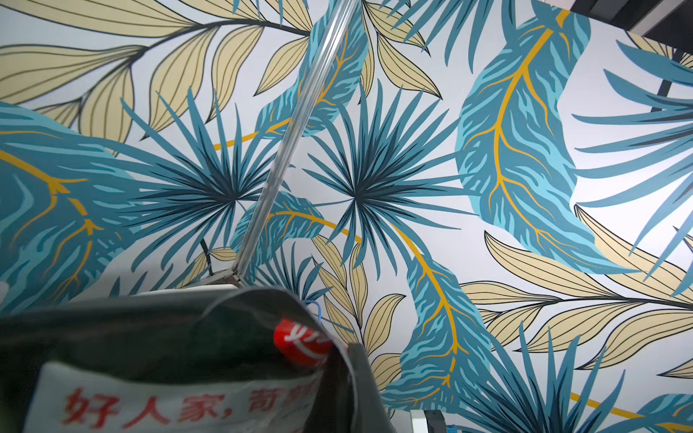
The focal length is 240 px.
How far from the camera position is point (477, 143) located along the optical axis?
0.501 m

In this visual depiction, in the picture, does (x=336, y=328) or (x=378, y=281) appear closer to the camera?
(x=378, y=281)

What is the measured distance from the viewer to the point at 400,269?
61.8 cm

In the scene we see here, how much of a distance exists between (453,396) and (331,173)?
2.023ft

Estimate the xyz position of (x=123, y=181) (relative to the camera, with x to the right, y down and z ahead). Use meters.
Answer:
(-0.407, -0.058, 0.443)

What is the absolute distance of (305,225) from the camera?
742 mm

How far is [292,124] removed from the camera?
0.691 meters

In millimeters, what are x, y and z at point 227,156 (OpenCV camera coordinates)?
(-291, -136, 596)

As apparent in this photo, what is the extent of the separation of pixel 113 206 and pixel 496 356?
0.839 m

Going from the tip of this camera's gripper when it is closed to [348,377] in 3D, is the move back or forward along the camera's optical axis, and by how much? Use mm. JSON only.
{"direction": "back", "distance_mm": 22}

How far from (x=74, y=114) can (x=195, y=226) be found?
13.26 inches

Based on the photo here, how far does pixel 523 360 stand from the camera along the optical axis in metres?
0.521

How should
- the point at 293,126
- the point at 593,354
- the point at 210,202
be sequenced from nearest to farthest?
1. the point at 593,354
2. the point at 210,202
3. the point at 293,126

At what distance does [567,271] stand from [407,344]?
38.2 cm

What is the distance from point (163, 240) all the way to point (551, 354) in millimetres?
890

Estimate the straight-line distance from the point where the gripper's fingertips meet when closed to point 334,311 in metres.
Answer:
0.677

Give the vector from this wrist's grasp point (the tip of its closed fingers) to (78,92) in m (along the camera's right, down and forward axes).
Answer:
(-0.373, -0.211, 0.242)

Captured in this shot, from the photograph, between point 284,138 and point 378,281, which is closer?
point 378,281

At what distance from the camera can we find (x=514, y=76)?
0.459 m

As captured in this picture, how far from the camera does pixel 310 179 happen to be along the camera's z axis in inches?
27.99

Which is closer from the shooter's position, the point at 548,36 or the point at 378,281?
the point at 548,36

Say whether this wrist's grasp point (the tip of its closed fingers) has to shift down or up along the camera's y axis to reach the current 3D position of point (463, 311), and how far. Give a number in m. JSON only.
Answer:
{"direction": "down", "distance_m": 0.157}

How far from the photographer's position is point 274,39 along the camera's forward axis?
0.521 metres

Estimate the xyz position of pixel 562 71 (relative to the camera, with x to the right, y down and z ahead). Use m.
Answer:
(0.383, -0.237, 0.427)

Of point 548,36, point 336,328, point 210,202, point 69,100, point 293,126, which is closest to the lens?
point 69,100

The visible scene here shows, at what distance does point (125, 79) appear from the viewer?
370mm

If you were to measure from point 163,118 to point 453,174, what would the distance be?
0.578m
